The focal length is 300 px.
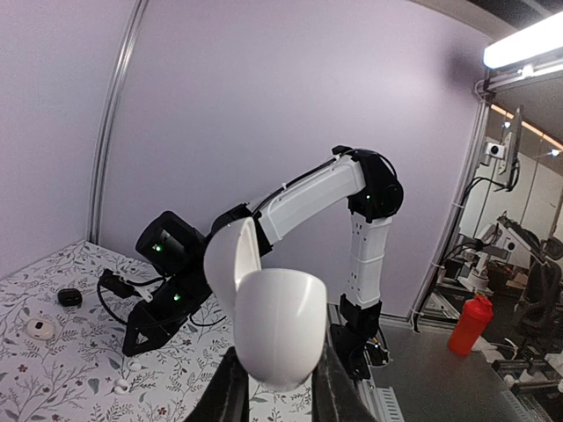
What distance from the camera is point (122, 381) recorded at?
14.71 inches

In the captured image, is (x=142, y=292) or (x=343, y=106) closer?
(x=142, y=292)

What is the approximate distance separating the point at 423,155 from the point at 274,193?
510 mm

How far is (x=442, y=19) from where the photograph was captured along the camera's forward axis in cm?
65.0

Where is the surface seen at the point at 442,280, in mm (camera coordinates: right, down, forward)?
(779, 346, 1253)

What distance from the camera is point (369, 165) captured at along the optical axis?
43.3cm

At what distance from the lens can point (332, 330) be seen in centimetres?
68.6

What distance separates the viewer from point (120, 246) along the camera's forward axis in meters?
0.836

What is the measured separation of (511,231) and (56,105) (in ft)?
3.667

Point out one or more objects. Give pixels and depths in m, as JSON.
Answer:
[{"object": "white charging case", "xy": [274, 327], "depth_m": 0.067}]

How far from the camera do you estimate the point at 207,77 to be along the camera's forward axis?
0.728m

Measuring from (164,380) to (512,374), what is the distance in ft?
2.797

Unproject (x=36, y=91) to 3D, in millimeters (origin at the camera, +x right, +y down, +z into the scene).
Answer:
(-515, -245, 460)

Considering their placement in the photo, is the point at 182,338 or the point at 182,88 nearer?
the point at 182,338

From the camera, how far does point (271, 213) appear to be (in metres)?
0.406

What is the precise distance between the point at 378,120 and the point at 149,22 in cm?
70.8

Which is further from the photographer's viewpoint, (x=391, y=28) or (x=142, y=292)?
(x=391, y=28)

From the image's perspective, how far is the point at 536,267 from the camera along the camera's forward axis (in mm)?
1849
